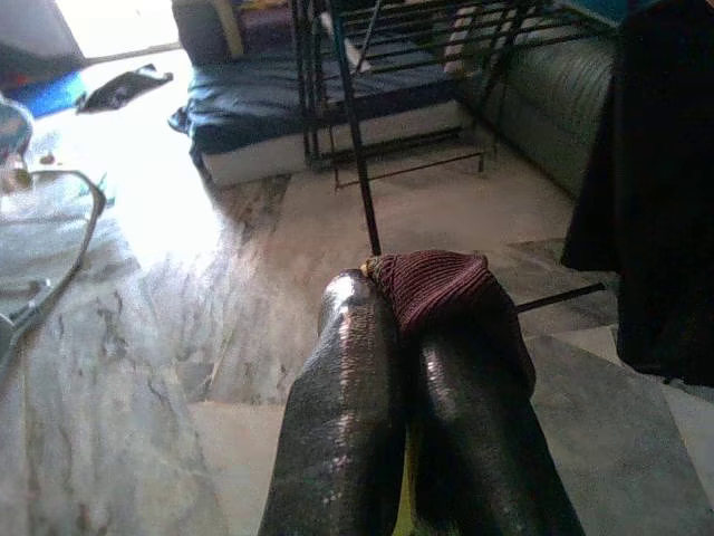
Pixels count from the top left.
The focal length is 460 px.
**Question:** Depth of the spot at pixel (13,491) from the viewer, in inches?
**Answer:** ~30.1 inches

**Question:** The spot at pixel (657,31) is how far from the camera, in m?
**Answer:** ~0.379 meters

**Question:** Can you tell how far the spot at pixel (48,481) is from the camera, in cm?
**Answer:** ~77.2 centimeters

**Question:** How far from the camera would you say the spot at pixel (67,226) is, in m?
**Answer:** ~1.263 meters

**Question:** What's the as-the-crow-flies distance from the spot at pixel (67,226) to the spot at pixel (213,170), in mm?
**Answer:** ~433 millimeters

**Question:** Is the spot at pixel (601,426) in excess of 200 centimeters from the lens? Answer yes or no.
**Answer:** no

